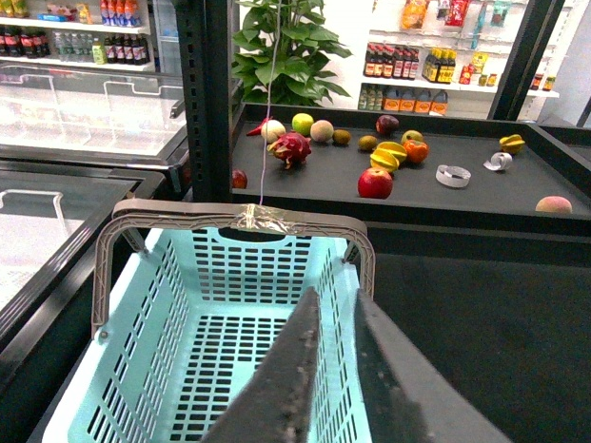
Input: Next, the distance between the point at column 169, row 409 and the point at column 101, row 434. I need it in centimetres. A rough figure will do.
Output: around 18 centimeters
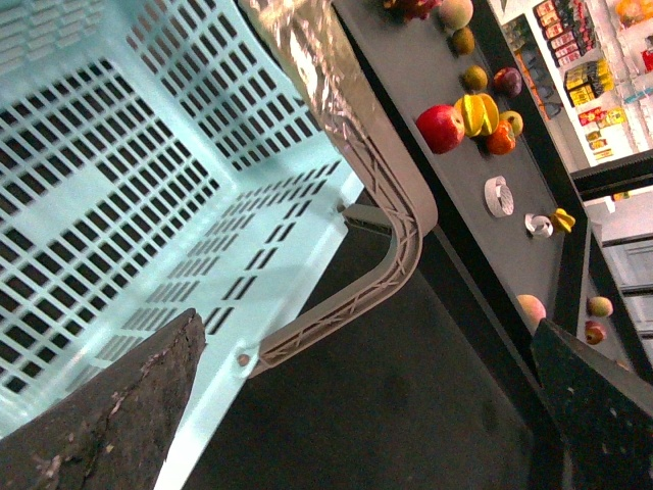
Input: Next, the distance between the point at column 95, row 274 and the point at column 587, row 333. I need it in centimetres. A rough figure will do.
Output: around 144 centimeters
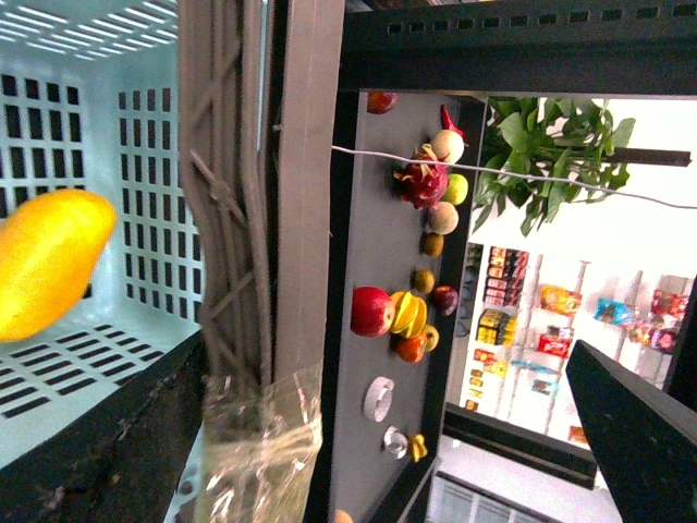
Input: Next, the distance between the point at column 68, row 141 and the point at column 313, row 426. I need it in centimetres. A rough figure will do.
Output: around 34 centimeters
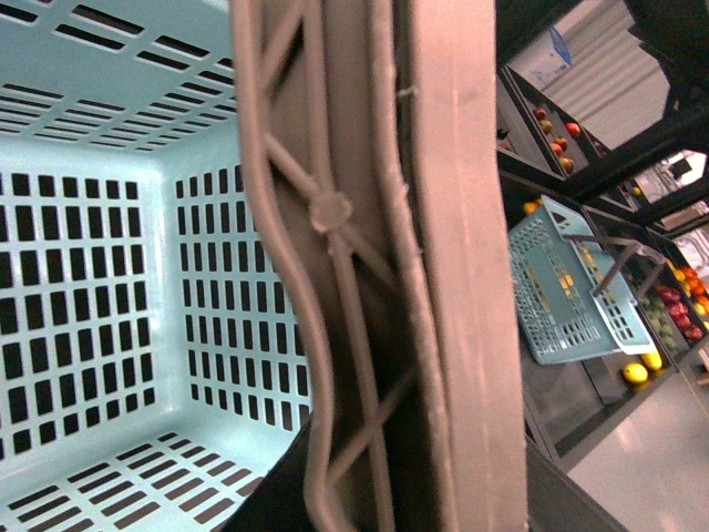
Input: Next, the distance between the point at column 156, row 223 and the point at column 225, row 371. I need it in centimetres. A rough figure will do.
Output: around 12 centimeters
